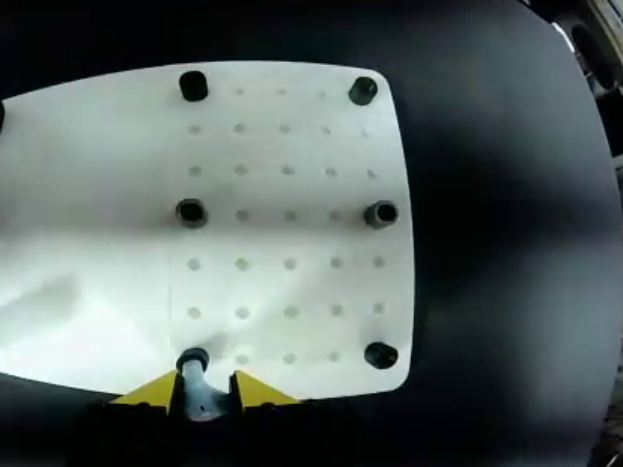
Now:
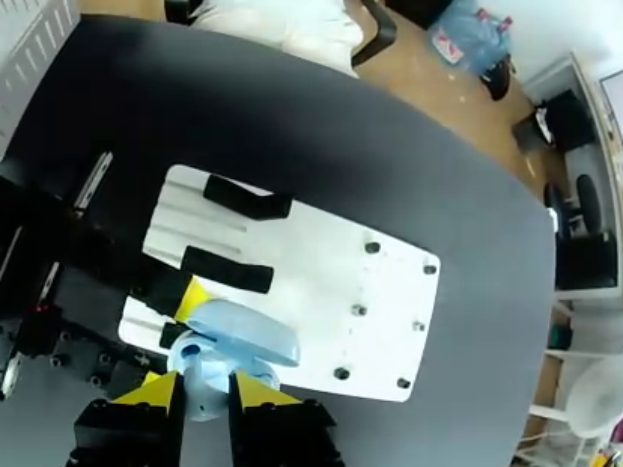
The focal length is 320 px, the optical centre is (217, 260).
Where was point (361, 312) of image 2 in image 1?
[191, 215]
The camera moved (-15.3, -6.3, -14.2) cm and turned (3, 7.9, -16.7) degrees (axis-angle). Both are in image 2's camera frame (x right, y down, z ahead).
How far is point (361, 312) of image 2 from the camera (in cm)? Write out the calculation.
Match in image 1: (191, 215)
Lens distortion: too large to triangulate
Depth by eye: about 26.5 cm
